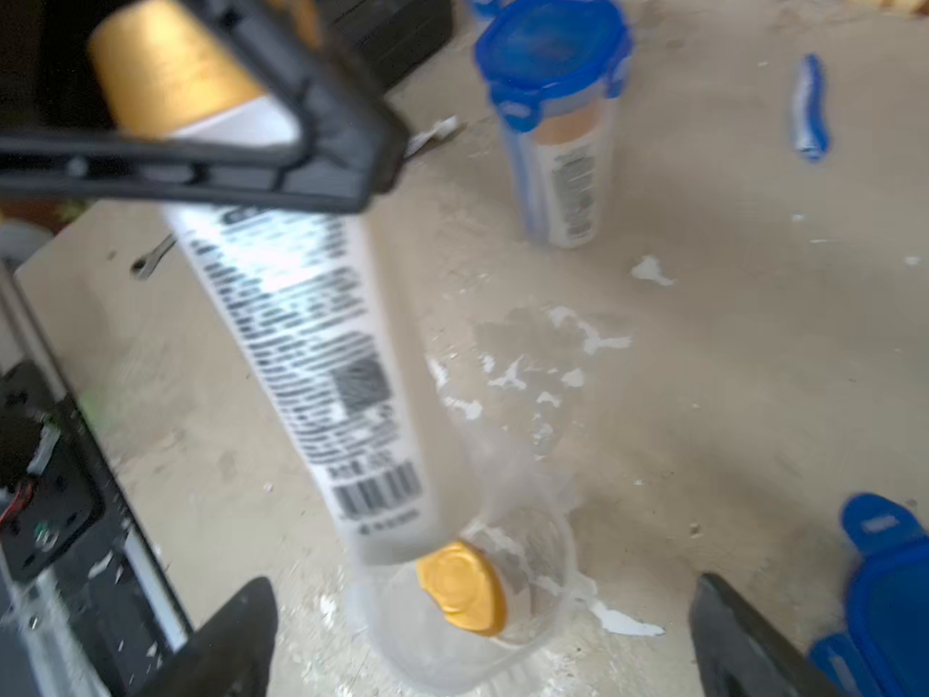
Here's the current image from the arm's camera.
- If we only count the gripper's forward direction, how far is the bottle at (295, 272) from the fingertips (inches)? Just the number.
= 1.1
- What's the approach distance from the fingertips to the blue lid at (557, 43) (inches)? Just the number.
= 9.7
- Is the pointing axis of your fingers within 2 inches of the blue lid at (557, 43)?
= No.
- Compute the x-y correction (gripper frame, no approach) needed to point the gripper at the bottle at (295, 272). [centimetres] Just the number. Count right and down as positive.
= [-3.7, -5.5]
